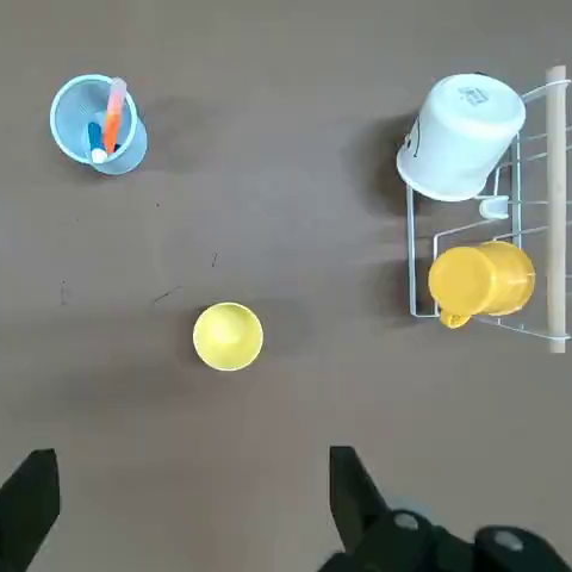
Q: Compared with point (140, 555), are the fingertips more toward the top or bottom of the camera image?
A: top
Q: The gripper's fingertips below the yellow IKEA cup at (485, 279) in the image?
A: yes
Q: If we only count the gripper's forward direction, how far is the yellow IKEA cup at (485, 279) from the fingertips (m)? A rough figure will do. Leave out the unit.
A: 0.27
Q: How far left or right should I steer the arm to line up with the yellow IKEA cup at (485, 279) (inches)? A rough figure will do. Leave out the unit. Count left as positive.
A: -10
